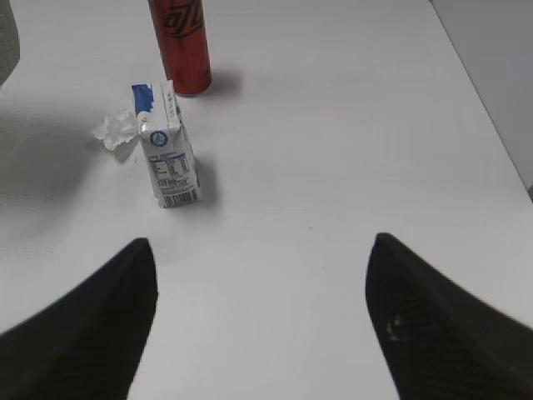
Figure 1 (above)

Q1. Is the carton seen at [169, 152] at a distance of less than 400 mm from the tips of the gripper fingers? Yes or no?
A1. Yes

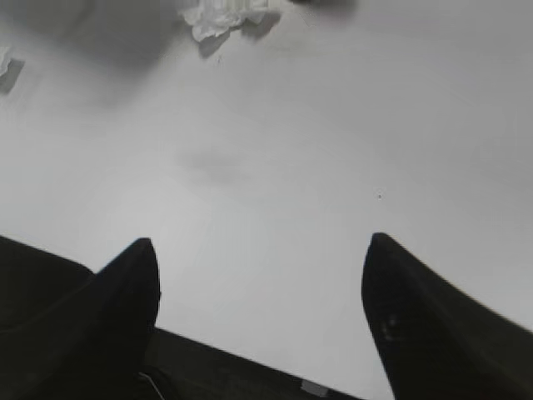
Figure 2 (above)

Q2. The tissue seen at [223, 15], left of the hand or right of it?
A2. Left

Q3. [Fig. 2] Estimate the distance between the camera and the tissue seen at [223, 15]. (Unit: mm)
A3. ~394 mm

